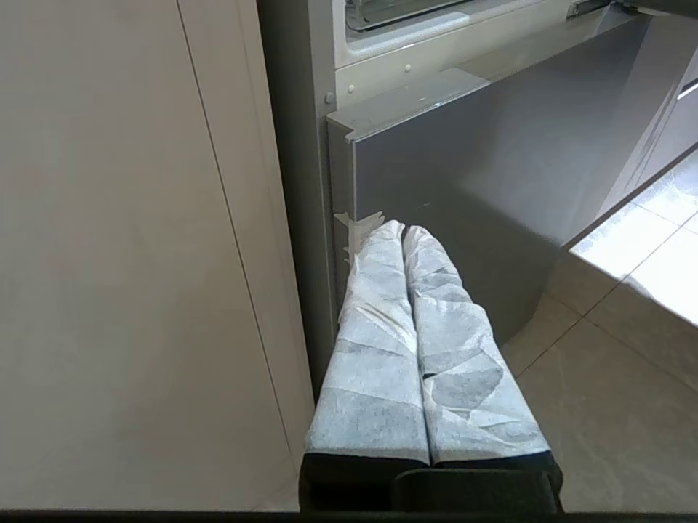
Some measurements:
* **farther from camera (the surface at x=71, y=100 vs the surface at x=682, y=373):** the surface at x=682, y=373
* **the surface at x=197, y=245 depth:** 488 millimeters
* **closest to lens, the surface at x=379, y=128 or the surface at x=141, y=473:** the surface at x=379, y=128
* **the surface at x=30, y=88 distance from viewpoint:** 323 millimeters
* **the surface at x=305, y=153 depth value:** 502 millimeters
